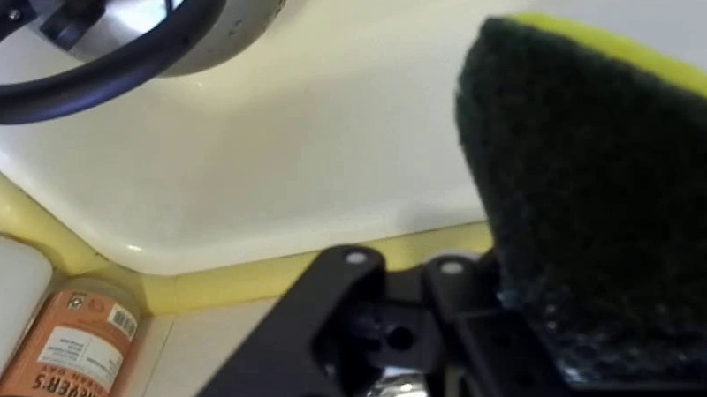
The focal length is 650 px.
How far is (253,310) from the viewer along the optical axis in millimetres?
489

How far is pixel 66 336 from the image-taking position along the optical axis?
46.8 centimetres

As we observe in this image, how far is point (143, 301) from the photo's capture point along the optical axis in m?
0.530

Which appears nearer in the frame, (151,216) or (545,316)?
(545,316)

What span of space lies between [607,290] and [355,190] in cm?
36.2

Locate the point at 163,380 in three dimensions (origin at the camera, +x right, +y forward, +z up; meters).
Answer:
(-0.134, 0.483, -0.129)

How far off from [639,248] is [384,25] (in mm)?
437

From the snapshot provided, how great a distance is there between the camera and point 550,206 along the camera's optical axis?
0.093 m

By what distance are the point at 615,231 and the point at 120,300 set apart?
0.470 meters

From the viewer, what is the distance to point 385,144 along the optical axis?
46.7 centimetres

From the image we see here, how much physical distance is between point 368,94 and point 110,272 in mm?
239

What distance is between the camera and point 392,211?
1.427 feet

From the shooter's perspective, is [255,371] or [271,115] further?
[271,115]

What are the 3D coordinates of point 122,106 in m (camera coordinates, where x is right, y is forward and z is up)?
(-0.175, 0.515, 0.071)

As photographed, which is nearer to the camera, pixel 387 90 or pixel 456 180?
pixel 456 180

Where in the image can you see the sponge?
[644, 186]

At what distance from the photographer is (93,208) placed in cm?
50.0

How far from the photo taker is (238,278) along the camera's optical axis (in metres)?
0.497
